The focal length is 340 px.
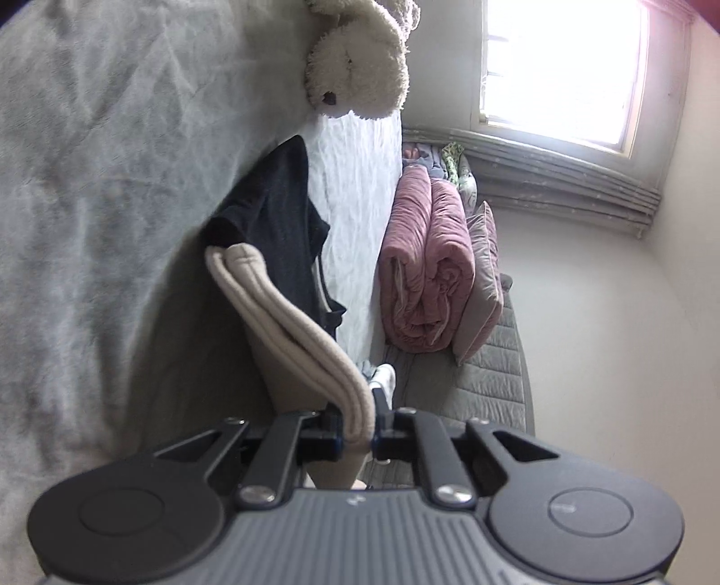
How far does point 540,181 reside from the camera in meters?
2.089

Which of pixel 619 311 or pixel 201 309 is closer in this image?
pixel 201 309

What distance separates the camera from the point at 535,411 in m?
1.266

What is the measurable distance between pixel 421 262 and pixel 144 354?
95.0cm

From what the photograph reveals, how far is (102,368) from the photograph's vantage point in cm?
11.6

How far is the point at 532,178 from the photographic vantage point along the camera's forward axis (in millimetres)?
2097

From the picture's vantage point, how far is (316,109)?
33.3 centimetres

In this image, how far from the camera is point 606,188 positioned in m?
1.918

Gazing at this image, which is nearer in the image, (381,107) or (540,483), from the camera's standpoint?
(540,483)

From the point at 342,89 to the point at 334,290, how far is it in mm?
295

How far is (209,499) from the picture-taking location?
55 mm

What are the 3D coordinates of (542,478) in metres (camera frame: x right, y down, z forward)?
(0.041, 0.035, 0.059)

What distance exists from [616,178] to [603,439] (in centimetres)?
195.6

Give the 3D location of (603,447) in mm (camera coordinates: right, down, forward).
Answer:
(1097, 577, 1101)

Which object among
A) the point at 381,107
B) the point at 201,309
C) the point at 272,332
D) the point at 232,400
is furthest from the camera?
the point at 381,107

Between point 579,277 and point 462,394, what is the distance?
1324 mm

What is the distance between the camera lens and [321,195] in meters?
0.398

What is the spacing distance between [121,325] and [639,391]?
1.981 metres

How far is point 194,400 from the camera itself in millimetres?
189

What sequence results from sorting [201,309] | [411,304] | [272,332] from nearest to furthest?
[272,332], [201,309], [411,304]

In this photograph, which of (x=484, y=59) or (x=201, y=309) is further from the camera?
(x=484, y=59)

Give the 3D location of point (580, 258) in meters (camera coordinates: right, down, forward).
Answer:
(1.593, -0.412, 1.965)

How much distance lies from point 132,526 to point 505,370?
1491 mm
